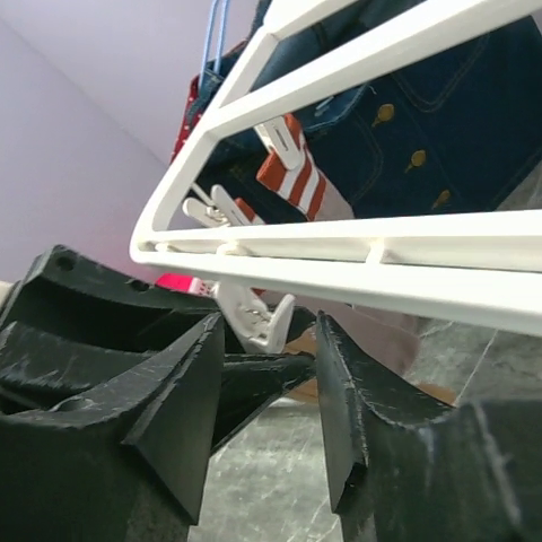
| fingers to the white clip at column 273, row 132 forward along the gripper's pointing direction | 15.1 centimeters |
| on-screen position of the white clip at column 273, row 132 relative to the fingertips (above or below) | above |
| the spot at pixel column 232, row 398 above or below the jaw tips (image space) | below |
